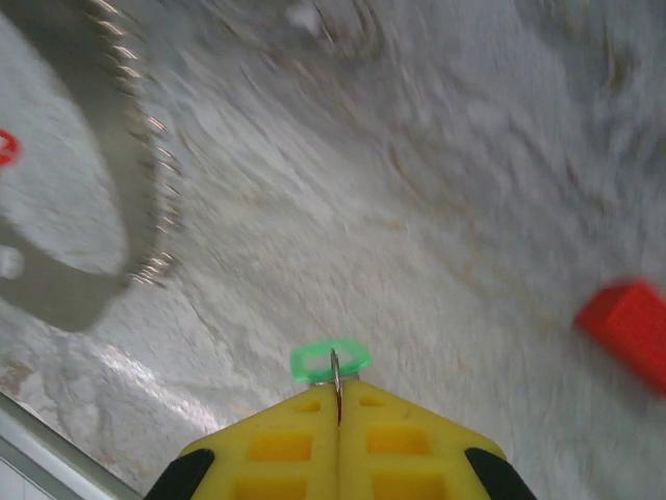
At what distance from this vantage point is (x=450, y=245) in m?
0.233

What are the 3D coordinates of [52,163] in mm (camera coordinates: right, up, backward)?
(-179, 56, -256)

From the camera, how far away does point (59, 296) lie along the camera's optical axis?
23.9 centimetres

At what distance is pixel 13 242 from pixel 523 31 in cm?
34.5

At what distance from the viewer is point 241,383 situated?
22.4 centimetres

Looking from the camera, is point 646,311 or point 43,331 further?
point 43,331

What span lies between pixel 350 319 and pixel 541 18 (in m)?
0.225

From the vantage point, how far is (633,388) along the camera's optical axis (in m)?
0.213

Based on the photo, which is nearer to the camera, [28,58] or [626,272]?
[626,272]

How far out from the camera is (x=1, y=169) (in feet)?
0.842

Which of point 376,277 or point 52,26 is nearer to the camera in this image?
point 376,277

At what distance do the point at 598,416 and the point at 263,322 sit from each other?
0.611 ft

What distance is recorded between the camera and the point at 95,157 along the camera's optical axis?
255mm

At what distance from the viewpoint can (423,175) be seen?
0.241m

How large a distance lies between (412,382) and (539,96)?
18.7 cm

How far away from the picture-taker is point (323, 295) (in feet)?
0.758

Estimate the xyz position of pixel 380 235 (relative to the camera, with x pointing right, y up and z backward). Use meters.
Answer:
(0.027, 0.008, -0.236)

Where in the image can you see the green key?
(330, 360)
